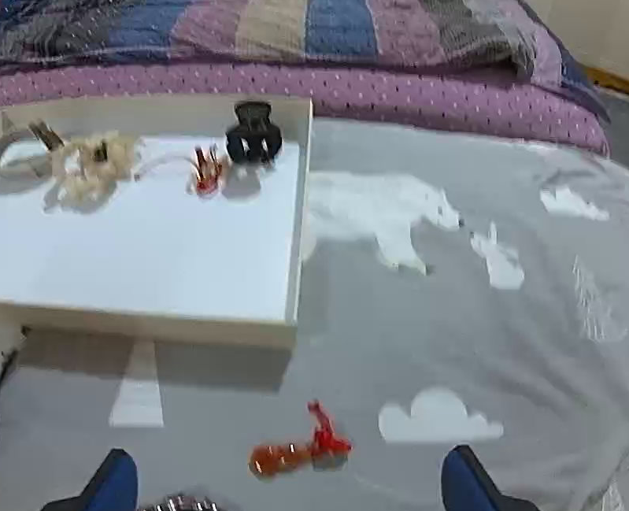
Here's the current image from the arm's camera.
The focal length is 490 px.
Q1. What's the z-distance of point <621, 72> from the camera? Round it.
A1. Roughly 220 centimetres.

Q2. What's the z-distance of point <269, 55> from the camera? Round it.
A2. Roughly 103 centimetres.

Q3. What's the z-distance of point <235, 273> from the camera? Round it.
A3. Roughly 34 centimetres.

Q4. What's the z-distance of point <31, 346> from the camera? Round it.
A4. Roughly 29 centimetres.

